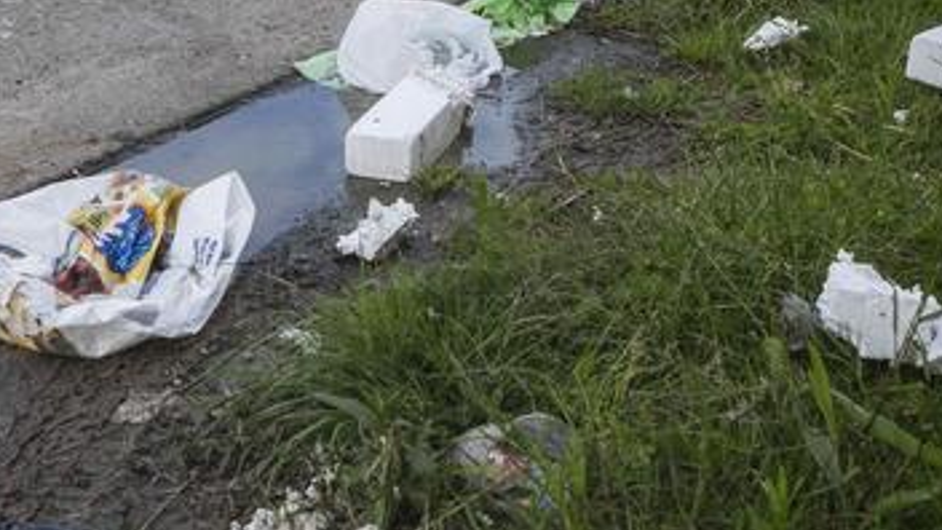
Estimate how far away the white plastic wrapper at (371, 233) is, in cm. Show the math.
Endpoints: (404, 198), (353, 257)
Physical size ≈ 17.0 cm
Apparent size = √((404 - 353)² + (257 - 198)²) = 78 px
Focal length ≈ 1620 px
Distance = focal length × physical size / apparent size = 1620 × 17.0 / 78 = 353.1 cm
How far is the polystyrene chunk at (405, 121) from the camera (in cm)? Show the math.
Endpoints: (355, 176), (449, 89)
Physical size ≈ 30.6 cm
Apparent size = √((449 - 355)² + (176 - 89)²) = 128 px
Distance = focal length × physical size / apparent size = 1620 × 30.6 / 128 = 387.3 cm
